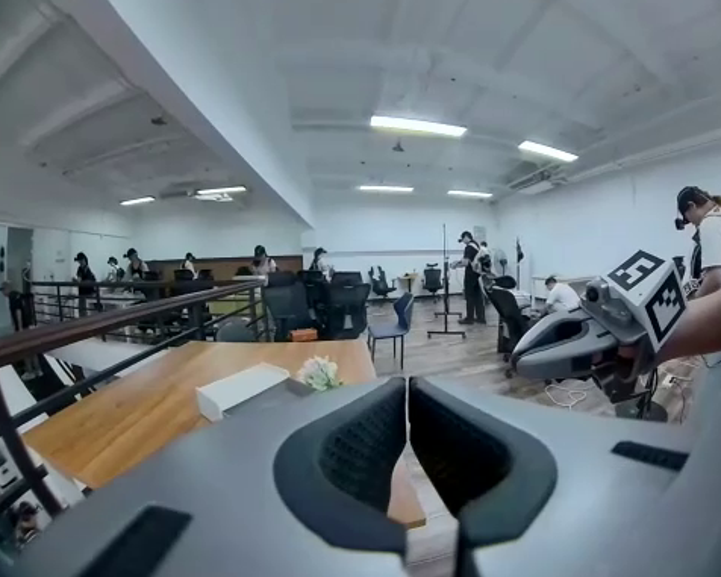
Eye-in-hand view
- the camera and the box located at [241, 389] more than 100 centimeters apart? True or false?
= false
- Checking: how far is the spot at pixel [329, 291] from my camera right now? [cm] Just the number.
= 272.5
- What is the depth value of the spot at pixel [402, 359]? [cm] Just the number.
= 282.0
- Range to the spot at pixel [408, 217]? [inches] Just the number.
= 247.1
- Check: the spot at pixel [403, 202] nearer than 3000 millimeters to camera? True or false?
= false
